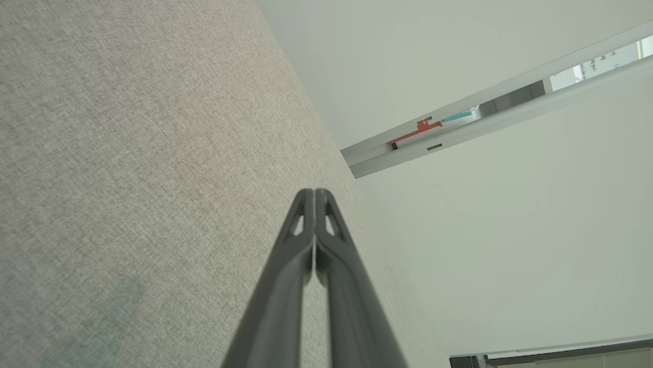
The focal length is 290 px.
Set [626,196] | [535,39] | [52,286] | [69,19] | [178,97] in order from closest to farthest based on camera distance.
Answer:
[52,286]
[69,19]
[178,97]
[535,39]
[626,196]

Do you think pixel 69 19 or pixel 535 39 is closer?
pixel 69 19

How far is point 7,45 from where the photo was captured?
0.111 metres

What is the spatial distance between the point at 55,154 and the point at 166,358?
4.34 inches

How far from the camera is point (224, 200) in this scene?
197 millimetres

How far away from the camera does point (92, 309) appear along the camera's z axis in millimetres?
117

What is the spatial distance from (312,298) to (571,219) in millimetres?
821

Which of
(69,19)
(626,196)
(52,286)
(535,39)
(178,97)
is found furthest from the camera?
(626,196)

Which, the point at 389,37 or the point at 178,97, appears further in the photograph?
the point at 389,37

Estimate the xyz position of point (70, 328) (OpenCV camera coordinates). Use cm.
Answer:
(-10.5, 6.0, 10.9)

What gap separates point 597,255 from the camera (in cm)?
80.7

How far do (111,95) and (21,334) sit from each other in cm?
11.8

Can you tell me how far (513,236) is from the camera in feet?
2.693

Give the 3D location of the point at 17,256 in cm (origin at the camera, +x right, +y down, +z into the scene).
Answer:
(-12.0, 2.8, 10.0)

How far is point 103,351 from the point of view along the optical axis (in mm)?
116

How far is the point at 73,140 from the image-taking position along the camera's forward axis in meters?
0.126

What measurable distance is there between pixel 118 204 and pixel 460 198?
79.3 centimetres

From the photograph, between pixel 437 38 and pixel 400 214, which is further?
pixel 400 214

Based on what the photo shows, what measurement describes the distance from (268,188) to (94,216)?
13.1 cm

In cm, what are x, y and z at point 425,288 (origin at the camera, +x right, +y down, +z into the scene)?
(33.7, 35.4, 100.6)

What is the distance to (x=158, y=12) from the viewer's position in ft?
0.645

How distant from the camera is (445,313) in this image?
1071 millimetres

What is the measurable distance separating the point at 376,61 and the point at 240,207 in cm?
54.5
